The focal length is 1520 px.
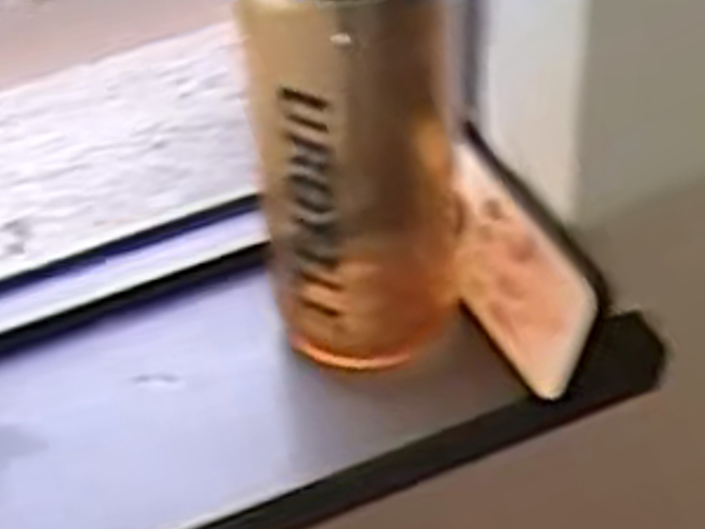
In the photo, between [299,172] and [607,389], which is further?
[607,389]

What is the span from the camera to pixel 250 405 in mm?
744

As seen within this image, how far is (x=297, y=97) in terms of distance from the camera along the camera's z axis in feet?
2.075

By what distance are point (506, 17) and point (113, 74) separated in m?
0.320

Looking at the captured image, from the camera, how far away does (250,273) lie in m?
0.807

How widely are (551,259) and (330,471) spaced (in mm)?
143

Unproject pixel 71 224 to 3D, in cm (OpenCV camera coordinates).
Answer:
(-16.2, -2.3, 86.9)

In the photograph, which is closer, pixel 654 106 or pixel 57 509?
pixel 57 509

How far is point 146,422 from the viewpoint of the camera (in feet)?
2.439

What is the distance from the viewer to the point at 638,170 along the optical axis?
3.152 feet

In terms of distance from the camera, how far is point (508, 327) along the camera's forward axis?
749mm

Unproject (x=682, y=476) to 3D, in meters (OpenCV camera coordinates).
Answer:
(0.260, 0.166, 1.228)

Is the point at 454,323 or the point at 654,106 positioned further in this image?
the point at 654,106

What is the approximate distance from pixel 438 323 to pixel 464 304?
0.019 meters

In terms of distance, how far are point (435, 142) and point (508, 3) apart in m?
0.105

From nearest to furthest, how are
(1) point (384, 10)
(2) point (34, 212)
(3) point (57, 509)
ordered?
(1) point (384, 10)
(3) point (57, 509)
(2) point (34, 212)

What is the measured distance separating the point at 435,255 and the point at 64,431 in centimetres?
20.5

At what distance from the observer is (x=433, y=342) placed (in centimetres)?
75.5

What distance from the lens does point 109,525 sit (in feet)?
2.274

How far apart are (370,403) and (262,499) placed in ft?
0.240

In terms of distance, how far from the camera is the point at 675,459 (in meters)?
1.218

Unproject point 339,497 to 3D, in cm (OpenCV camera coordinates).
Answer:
(-0.6, 11.0, 72.5)

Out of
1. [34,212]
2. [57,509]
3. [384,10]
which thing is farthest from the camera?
[34,212]
